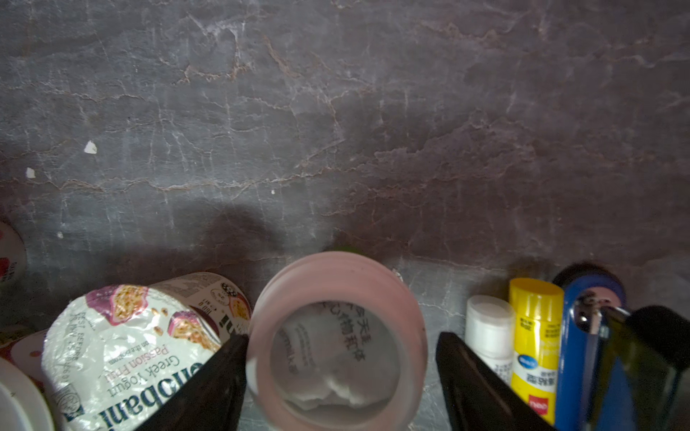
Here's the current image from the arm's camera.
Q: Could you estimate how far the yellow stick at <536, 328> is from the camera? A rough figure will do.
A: 0.14 meters.
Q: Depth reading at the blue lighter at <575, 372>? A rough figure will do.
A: 0.14 meters.
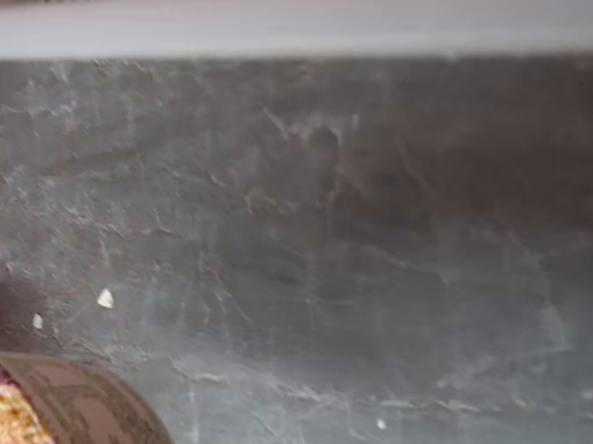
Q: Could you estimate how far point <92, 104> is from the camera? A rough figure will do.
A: 0.28 meters.
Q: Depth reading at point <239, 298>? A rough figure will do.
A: 0.24 meters.
